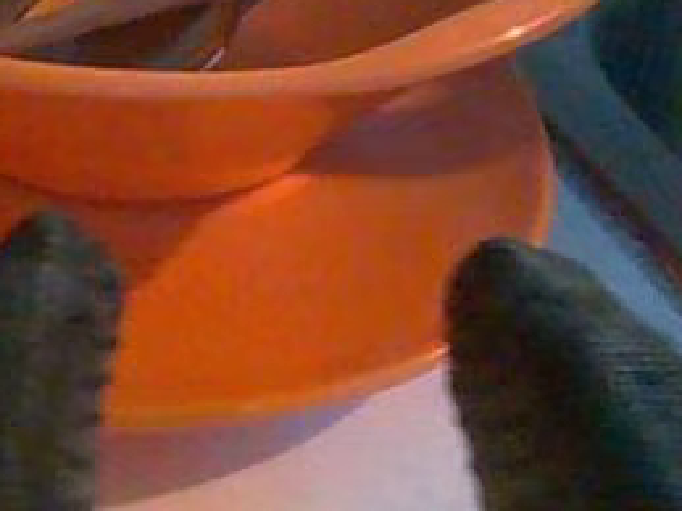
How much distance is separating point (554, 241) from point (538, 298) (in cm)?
15.4

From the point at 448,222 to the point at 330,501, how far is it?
0.229 ft

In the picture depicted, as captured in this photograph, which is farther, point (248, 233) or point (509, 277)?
point (248, 233)

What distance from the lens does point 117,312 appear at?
0.096 meters

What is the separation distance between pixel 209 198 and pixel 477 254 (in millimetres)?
130

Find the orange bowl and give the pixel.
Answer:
(127, 125)

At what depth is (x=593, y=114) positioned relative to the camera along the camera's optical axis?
0.921 ft

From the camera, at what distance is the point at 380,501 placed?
0.174m

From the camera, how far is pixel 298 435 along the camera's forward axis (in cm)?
18.3

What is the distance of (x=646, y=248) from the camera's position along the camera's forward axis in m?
0.238

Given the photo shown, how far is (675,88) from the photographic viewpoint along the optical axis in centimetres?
39.7

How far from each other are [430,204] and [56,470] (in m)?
0.163

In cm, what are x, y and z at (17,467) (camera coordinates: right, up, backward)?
(-2.1, -1.4, -6.7)

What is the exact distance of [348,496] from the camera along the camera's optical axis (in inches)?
6.86

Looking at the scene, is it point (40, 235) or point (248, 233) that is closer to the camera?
point (40, 235)

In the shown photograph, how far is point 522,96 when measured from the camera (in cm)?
26.0

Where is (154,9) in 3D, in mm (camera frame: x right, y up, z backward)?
(-39, 51, -217)
